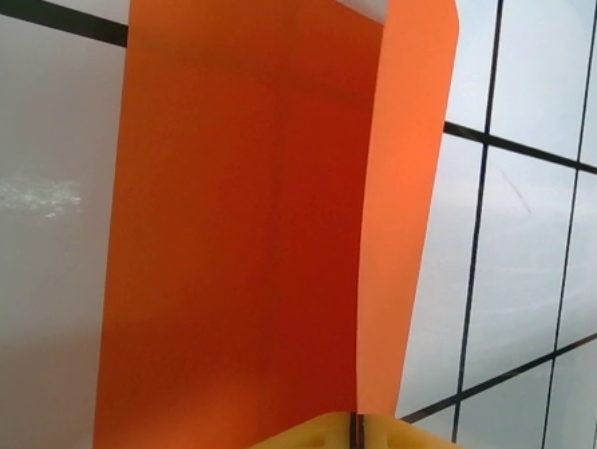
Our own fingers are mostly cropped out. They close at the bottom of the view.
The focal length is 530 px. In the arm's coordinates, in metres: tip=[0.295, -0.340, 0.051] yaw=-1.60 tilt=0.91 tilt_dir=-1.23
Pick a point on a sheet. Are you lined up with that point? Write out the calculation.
Sheet: pixel (245, 231)
Going straight down, the gripper lands at: (217, 378)
Error right in the image: about 0.009 m
Error up in the image: about 0.033 m
Image right, in the arm's axes = (cos(yaw), sin(yaw)) = (cos(-1.60), sin(-1.60)) = (-0.029, -1.000)
Image up, in the arm's axes = (-sin(yaw), cos(yaw)) = (1.000, -0.029)
Move = error right * image right + error up * image up = 0.009 * (-0.029, -1.000) + 0.033 * (1.000, -0.029) = (0.033, -0.010) m
New position = tip + move = (0.295, -0.340) + (0.033, -0.010) = (0.328, -0.350) m
Distance to move = sqrt(0.033^2 + (-0.010)^2) = 0.034 m
Lined up (within 0.02 m)? 0.034 >= 0.02, so no
